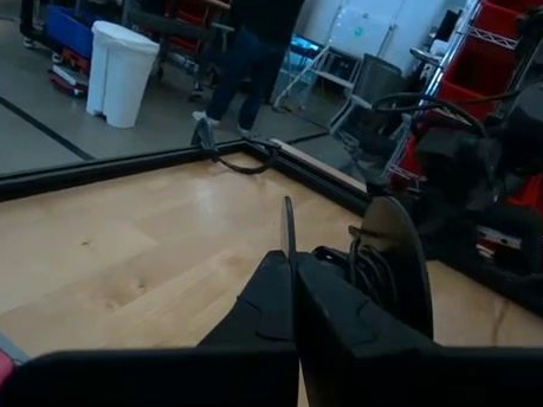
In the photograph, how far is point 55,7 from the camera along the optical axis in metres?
2.84

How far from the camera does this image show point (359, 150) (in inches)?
123.77

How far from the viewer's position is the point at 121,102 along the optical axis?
2.58m

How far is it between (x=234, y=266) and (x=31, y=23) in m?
4.03

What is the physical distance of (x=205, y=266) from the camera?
1.265 ft

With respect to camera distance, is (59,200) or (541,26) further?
(541,26)

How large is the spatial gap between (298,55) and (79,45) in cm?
288.7

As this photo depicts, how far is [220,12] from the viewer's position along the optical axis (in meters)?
3.60

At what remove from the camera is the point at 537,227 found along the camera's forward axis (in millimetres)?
323

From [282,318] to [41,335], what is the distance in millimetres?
254

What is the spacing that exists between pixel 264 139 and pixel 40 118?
2165 millimetres

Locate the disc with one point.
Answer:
(393, 266)

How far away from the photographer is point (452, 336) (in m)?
0.44

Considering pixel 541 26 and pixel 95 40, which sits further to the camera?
pixel 95 40

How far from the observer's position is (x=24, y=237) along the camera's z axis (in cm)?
32.7

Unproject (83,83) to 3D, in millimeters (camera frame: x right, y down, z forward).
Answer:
(-1425, -909, 2844)

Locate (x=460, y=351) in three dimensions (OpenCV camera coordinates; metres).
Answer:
(0.018, 0.014, 0.037)

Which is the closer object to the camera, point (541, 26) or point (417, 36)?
point (541, 26)
